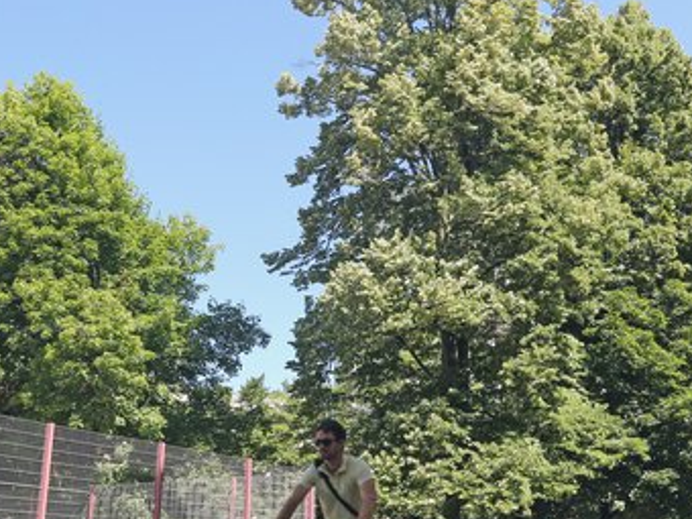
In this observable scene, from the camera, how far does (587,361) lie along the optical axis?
26.3 m

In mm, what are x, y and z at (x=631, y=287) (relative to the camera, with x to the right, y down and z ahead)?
(8459, 860, 28093)

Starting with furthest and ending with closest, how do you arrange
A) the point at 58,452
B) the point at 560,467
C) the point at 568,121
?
the point at 568,121 > the point at 560,467 > the point at 58,452

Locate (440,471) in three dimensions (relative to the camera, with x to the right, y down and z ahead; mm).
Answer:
(2133, 4780, 21061)

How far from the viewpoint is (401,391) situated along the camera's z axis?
23.1 m

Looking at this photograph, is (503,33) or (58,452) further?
(503,33)

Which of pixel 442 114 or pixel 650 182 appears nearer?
pixel 442 114

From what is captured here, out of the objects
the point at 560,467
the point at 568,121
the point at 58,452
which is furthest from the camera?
the point at 568,121

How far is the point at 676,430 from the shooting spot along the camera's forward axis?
26.7 metres

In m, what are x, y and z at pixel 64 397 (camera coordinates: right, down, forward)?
(-7.68, 3.77, 25.20)

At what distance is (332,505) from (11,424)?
711cm

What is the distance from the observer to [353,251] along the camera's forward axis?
79.9ft

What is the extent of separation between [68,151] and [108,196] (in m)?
1.87

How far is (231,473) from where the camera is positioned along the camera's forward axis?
16599 millimetres

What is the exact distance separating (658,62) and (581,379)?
11.7 metres

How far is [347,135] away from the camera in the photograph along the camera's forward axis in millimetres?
25308

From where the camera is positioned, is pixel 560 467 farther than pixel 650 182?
No

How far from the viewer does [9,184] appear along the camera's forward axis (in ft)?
93.1

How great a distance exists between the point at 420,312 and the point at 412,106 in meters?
5.58

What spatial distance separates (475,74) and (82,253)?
13.1 meters

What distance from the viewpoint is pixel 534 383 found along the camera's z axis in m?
22.4

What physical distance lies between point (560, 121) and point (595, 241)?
3.40m

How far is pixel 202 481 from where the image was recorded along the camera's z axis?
52.1ft
